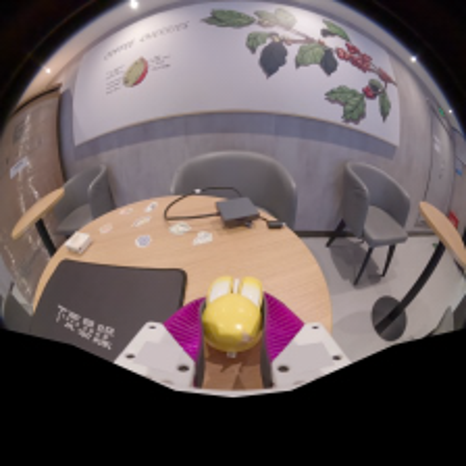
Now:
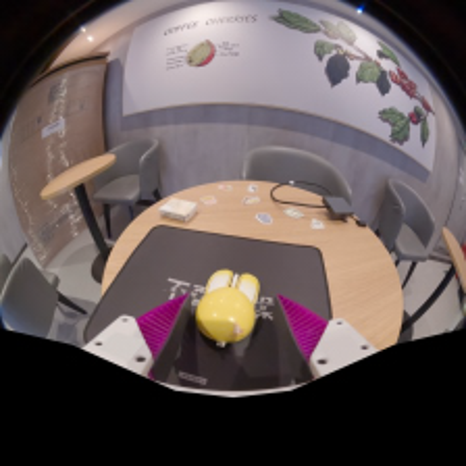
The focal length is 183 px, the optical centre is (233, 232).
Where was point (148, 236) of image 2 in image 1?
[57, 270]
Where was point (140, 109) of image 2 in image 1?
[88, 137]
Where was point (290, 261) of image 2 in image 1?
[144, 289]
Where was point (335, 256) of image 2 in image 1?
[210, 278]
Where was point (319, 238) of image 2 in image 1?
[197, 255]
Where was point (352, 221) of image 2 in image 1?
[262, 224]
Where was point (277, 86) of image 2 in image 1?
[210, 89]
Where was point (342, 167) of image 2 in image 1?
[291, 161]
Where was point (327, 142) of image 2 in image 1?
[270, 137]
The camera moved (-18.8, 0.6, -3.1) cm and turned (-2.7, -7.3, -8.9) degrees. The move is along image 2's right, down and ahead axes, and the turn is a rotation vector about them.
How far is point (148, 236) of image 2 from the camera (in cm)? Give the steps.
Match in image 1: (57, 270)
Lens distortion: too large to triangulate
Depth by eye ≈ 29.6 cm
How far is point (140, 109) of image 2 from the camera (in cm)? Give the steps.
Match in image 1: (88, 137)
Lens distortion: too large to triangulate
Depth by eye ≈ 116.9 cm
